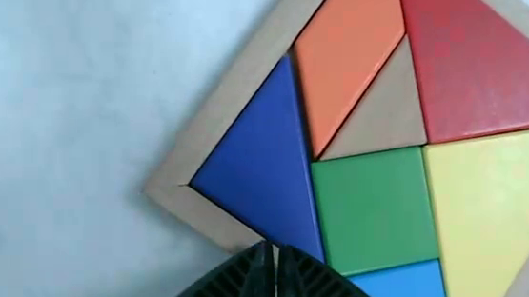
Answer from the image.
**Question:** the green square how wide
Roughly is fine.
**Answer:** 3 centimeters.

**Question:** Give me the depth of the dark blue triangle at x=255, y=173. Roughly is fine.
**Answer:** 13 centimeters.

